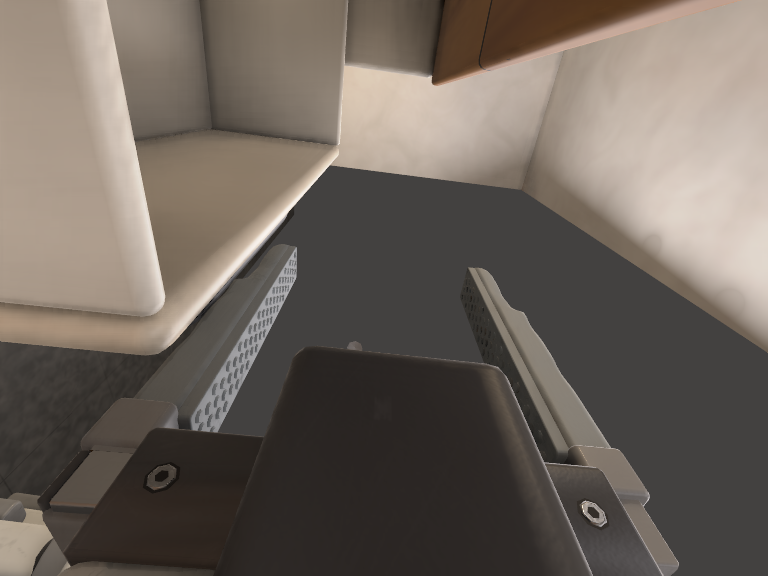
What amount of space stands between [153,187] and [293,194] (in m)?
0.04

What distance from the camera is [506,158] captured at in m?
3.61

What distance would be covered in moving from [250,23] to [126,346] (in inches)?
9.08

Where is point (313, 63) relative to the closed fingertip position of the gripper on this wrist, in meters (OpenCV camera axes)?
(-0.042, -0.131, 0.047)

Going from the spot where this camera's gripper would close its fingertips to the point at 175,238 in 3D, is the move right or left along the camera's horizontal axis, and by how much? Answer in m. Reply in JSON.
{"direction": "left", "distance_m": 0.043}

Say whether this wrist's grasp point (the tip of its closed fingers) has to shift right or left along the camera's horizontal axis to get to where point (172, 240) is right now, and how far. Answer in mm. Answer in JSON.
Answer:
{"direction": "left", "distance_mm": 43}

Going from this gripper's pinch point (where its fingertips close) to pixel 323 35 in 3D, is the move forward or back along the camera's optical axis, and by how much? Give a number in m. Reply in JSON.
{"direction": "forward", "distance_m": 0.040}

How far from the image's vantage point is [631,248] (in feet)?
6.83

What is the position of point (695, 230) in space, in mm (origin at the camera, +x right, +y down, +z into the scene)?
(1500, -277, 1683)

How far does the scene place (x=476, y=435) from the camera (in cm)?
4.0

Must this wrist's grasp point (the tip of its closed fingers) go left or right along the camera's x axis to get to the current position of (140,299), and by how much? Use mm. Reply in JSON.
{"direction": "left", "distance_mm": 31}

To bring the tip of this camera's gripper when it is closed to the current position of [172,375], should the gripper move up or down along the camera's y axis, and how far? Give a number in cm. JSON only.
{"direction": "down", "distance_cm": 2.8}

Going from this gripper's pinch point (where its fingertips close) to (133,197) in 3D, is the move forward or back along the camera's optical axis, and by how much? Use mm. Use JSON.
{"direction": "back", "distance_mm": 127}

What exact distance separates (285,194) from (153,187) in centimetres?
3.8

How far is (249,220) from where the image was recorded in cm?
9.0

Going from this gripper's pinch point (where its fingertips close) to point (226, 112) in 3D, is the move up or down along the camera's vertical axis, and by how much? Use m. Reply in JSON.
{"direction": "up", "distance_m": 0.107}

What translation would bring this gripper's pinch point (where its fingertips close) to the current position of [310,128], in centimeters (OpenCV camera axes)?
(-4.8, -9.9, 6.4)

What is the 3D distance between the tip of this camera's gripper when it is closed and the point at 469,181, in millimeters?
3836

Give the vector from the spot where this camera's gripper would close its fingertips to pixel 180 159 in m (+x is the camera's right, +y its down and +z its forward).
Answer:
(-0.082, -0.045, -0.026)

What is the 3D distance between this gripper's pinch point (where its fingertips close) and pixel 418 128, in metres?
3.69
